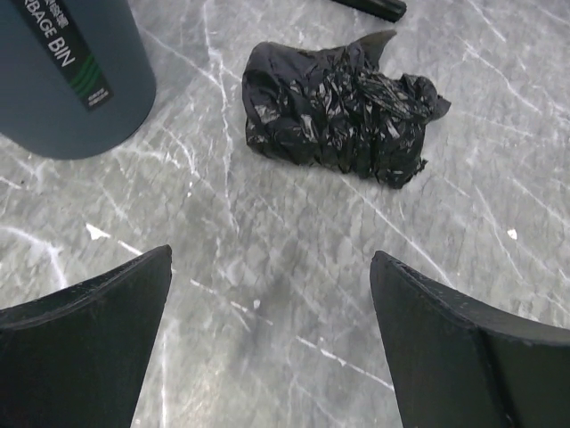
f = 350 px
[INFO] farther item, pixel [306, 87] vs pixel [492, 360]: pixel [306, 87]
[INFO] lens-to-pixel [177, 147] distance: 35 cm
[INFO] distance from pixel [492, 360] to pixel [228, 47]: 41 cm
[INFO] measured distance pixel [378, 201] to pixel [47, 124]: 30 cm
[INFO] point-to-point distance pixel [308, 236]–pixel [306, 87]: 13 cm
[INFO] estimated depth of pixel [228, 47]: 40 cm
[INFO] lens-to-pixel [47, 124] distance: 29 cm
